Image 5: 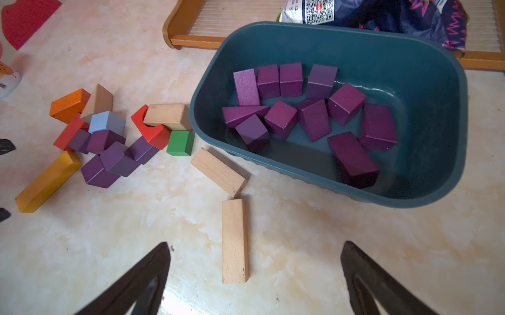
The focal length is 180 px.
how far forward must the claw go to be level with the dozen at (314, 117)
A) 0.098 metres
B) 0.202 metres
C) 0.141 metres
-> C)
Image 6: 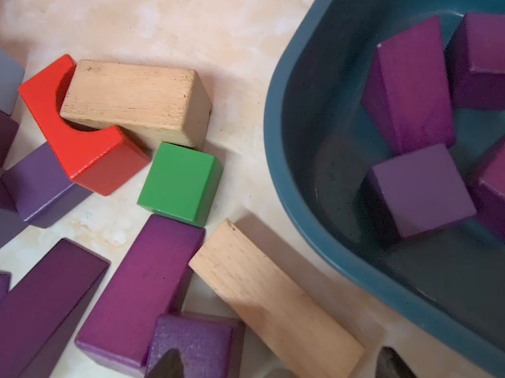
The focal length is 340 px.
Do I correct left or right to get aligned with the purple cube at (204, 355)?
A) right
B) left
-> B)
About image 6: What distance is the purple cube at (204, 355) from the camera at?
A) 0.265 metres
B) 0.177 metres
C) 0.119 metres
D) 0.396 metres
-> C)
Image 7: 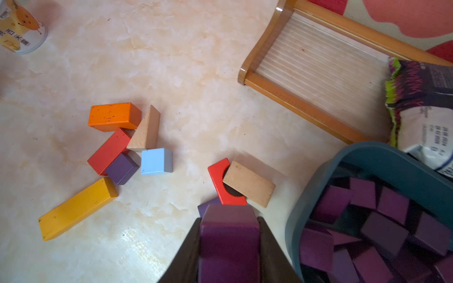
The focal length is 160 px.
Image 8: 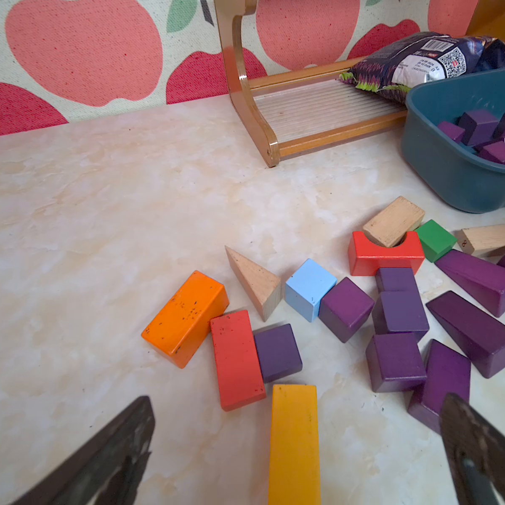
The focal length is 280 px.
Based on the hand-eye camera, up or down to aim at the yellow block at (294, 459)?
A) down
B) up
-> A)
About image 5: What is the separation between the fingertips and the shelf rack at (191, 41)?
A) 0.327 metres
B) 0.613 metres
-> A)
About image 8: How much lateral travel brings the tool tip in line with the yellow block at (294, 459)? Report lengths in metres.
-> 0.001 metres right
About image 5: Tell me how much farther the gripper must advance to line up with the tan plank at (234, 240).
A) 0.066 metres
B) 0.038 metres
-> A)
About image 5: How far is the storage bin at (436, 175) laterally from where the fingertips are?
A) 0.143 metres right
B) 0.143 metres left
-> A)
